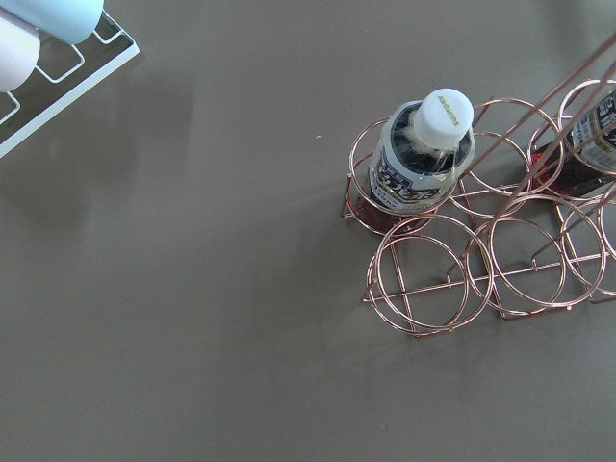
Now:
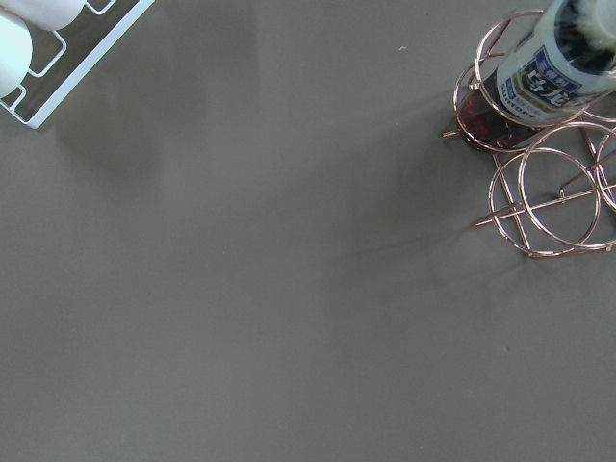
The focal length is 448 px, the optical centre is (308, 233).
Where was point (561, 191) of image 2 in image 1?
[448, 276]
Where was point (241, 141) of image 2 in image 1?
[162, 203]
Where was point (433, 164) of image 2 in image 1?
[334, 240]
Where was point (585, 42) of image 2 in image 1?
[411, 147]
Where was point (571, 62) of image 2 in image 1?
[402, 162]
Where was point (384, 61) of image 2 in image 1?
[301, 146]
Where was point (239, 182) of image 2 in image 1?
[154, 240]
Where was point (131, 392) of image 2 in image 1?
[14, 434]
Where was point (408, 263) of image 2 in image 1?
[300, 331]
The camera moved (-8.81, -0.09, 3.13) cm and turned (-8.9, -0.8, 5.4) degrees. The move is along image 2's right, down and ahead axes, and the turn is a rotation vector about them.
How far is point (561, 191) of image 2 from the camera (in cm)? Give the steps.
In image 1: (448, 276)
Lens distortion: small
With the camera's turn undone = (448, 276) rotated by (8.9, 0.8, -5.4) degrees = (455, 193)
Parallax in x = 455 - 561 = -106 px
Pixels from centre = 455 - 308 = 147 px
Depth = (focal length · move right - pixels from centre · move ahead) / parallax = (448 · (-8.81) - 147 · 3.13) / (-106) = (-3946.88 - 460.11) / (-106) = -4406.99 / (-106) = 41.6 cm
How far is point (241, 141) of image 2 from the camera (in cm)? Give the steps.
In image 1: (162, 203)
Lens distortion: small
With the camera's turn undone = (162, 203) rotated by (8.9, 0.8, -5.4) degrees = (160, 146)
Parallax in x = 160 - 241 = -81 px
Pixels from centre = 160 - 308 = -148 px
Depth = (focal length · move right - pixels from centre · move ahead) / parallax = (448 · (-8.81) - (-148) · 3.13) / (-81) = (-3946.88 - (-463.24)) / (-81) = -3483.64 / (-81) = 43.0 cm
